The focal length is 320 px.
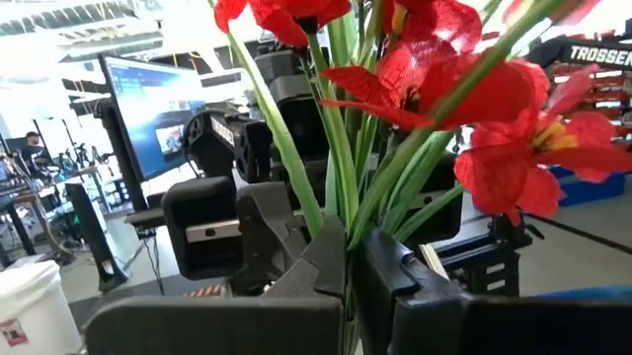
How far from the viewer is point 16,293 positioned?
5.719 ft

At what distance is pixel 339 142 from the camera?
105 mm

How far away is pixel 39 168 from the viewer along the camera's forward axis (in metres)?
3.808

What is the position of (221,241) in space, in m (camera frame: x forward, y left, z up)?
(0.204, 0.062, -0.039)

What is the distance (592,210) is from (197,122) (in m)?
3.067

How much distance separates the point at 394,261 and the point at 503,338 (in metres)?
0.037

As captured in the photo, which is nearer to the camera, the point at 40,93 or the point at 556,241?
the point at 556,241

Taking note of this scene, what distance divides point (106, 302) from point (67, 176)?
8.118ft

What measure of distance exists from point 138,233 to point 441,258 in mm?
1072

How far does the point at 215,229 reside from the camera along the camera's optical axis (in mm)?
201

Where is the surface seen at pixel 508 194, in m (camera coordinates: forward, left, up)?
(0.099, -0.059, -0.004)

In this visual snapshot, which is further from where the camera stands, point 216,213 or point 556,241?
point 556,241

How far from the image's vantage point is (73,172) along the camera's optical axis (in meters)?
4.257

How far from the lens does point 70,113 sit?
4338 millimetres

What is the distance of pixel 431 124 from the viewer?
0.283 ft

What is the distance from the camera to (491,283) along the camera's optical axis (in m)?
0.722

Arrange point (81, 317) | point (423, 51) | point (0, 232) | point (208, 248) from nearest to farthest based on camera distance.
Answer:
point (423, 51), point (208, 248), point (81, 317), point (0, 232)

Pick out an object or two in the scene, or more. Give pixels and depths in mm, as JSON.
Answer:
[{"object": "lit computer monitor", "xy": [158, 108], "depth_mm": 1201}]
